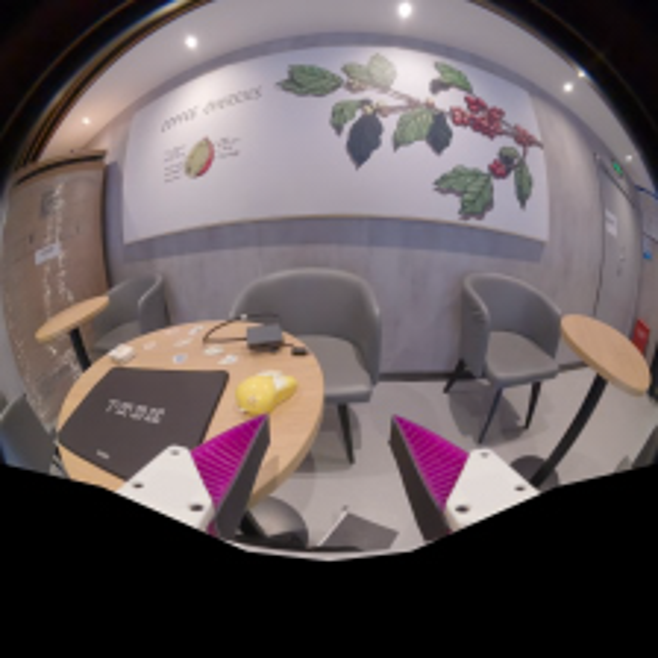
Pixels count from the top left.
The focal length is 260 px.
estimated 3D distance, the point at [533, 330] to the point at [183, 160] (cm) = 244.6
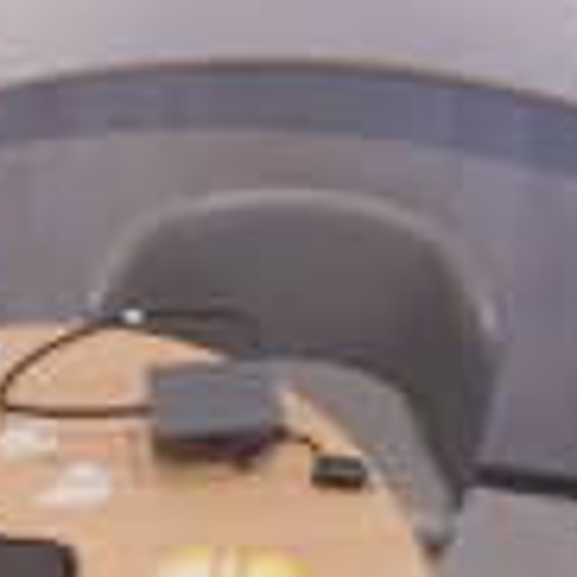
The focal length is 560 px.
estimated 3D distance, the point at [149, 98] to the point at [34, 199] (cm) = 42.6
